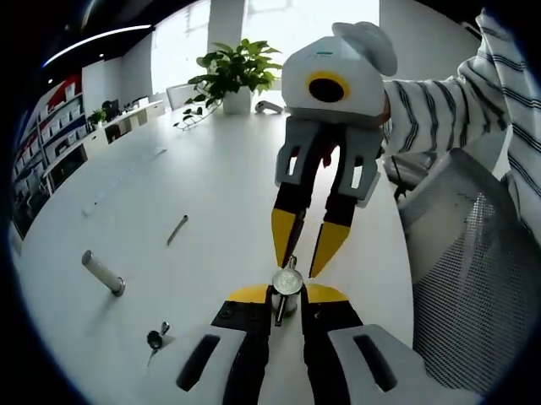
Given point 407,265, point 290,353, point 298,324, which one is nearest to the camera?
point 290,353

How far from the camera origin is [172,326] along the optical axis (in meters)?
0.12

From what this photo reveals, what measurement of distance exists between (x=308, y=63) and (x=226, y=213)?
0.21 meters

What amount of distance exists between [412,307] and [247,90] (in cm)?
83.9

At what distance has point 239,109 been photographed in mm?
689

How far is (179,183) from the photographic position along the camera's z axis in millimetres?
289

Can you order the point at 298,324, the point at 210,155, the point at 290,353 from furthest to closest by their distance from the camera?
the point at 210,155
the point at 298,324
the point at 290,353

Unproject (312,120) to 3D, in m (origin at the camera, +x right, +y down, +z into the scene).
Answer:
(0.026, -0.071, 0.135)

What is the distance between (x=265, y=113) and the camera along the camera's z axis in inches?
27.84

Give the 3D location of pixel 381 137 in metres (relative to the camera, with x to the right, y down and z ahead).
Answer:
(0.081, -0.055, 0.119)

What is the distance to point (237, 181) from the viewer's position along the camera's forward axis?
0.30 m

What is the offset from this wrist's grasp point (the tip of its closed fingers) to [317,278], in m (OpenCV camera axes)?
(0.035, 0.020, 0.059)

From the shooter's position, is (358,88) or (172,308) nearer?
(358,88)

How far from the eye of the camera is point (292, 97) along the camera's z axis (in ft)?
0.36

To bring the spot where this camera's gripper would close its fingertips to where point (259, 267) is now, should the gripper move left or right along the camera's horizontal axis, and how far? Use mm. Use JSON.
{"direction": "left", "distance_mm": 28}

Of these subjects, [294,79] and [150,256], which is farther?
[150,256]

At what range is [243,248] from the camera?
0.652 ft

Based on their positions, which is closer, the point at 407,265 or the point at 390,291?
the point at 390,291

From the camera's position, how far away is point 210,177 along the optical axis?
30.6cm

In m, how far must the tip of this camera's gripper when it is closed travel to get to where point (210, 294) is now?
0.09

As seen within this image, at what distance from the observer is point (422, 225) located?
21.9cm

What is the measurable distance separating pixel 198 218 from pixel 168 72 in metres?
3.98

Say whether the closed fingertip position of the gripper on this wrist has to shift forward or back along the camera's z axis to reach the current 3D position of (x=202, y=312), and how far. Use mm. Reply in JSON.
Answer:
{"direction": "forward", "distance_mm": 20}

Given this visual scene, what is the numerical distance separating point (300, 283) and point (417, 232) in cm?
24.0

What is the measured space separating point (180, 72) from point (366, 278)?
384.6cm

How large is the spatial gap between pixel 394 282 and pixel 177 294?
245 millimetres

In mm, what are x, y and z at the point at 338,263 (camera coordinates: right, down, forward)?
(65, 68, 188)
